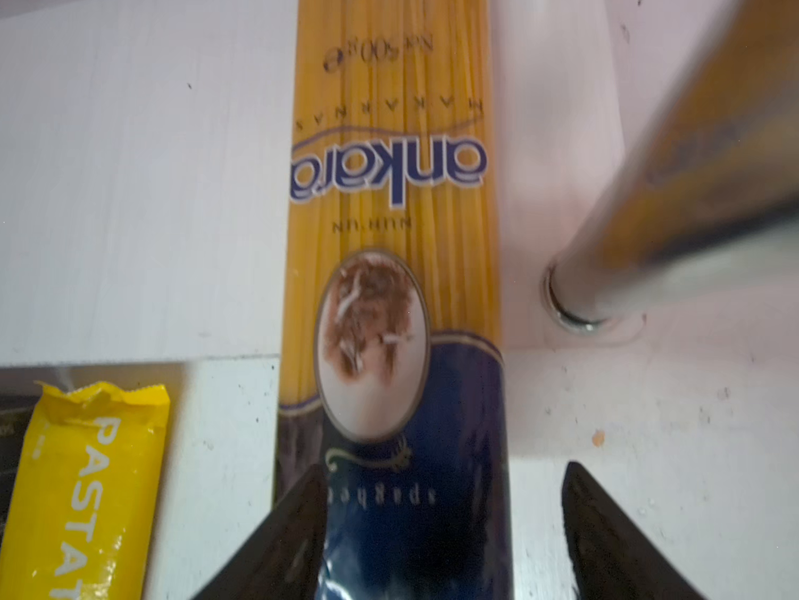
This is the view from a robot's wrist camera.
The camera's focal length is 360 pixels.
Do you have the dark blue bag in sight? Write 1 for yes and 0 for no. 1
